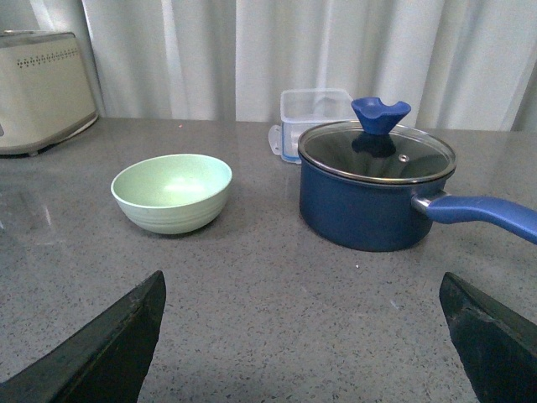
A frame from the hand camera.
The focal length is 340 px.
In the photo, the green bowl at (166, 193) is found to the left of the gripper.
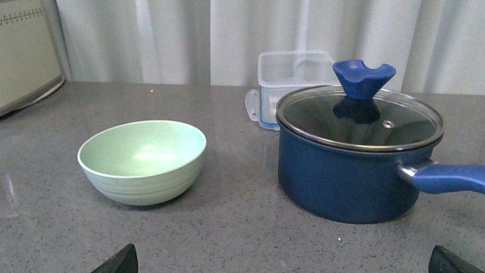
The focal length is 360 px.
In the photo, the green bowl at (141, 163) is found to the left of the gripper.
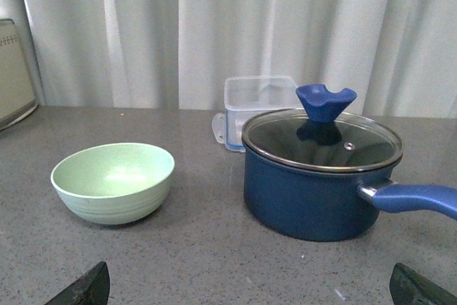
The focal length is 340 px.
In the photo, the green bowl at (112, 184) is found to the left of the gripper.
